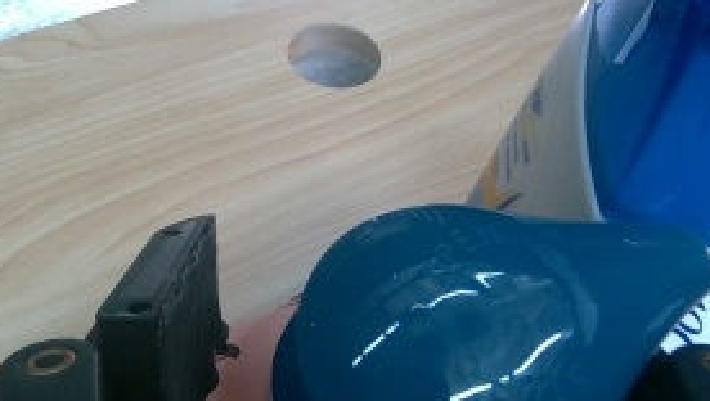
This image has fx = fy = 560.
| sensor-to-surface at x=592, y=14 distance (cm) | 10.7 |
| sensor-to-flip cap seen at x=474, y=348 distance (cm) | 6.8 |
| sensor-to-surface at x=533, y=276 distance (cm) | 7.2 |
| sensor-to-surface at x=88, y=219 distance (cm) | 22.4 |
